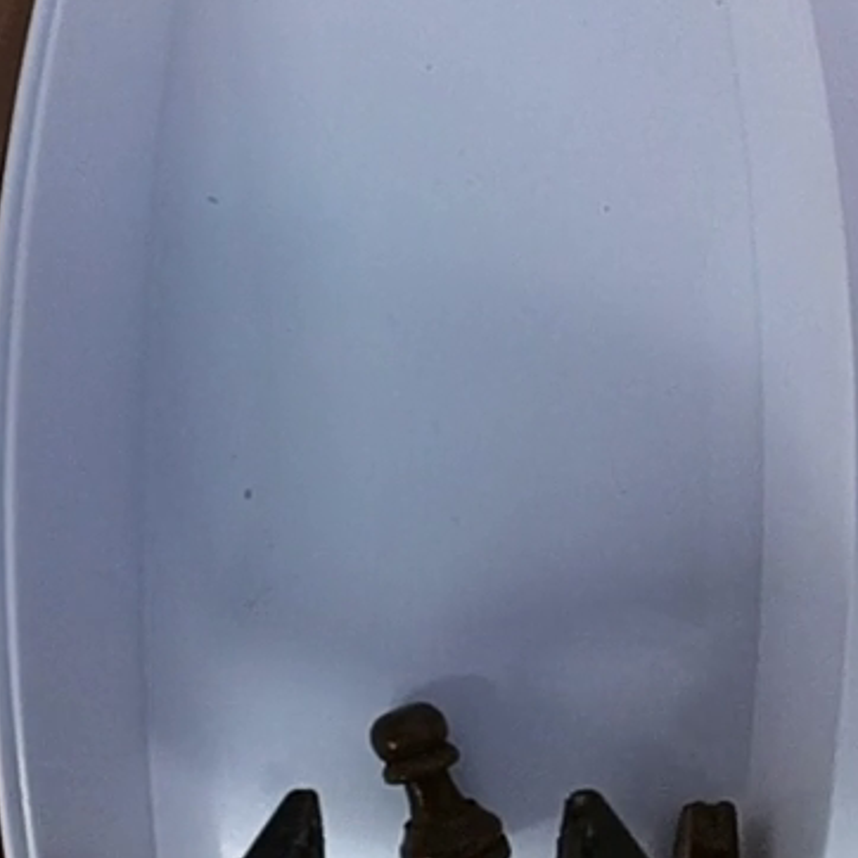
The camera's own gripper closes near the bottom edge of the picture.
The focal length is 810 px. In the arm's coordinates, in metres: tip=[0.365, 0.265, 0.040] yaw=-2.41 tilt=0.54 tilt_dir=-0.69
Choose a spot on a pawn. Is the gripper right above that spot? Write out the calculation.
Pawn: at (451, 844)
Spot straight below the gripper: (453, 781)
Error right in the picture ~ 0.000 m
Error up in the picture ~ -0.009 m
Picture right, in the arm's axes = (cos(yaw), sin(yaw)) = (cos(-2.41), sin(-2.41)) = (-0.744, -0.668)
Picture up, in the arm's axes = (-sin(yaw), cos(yaw)) = (0.668, -0.744)
Move = error right * picture right + error up * picture up = 0.000 * (-0.744, -0.668) + (-0.009) * (0.668, -0.744) = (-0.006, 0.007) m
Goal = tip + move = (0.365, 0.265) + (-0.006, 0.007) = (0.359, 0.272) m
Distance to move = sqrt((-0.006)**2 + 0.007**2) = 0.009 m
Lined up (within 0.02 m)? 0.009 < 0.02, so yes
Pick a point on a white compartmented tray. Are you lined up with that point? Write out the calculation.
White compartmented tray: at (584, 302)
Spot straight below the gripper: (453, 781)
Error right in the picture ~ 0.021 m
Error up in the picture ~ 0.073 m
Picture right, in the arm's axes = (cos(yaw), sin(yaw)) = (cos(-2.41), sin(-2.41)) = (-0.744, -0.668)
Picture up, in the arm's axes = (-sin(yaw), cos(yaw)) = (0.668, -0.744)
Move = error right * picture right + error up * picture up = 0.021 * (-0.744, -0.668) + 0.073 * (0.668, -0.744) = (0.033, -0.068) m
Goal = tip + move = (0.365, 0.265) + (0.033, -0.068) = (0.398, 0.197) m
Distance to move = sqrt(0.033**2 + (-0.068)**2) = 0.076 m
Lined up (within 0.02 m)? 0.076 >= 0.02, so no
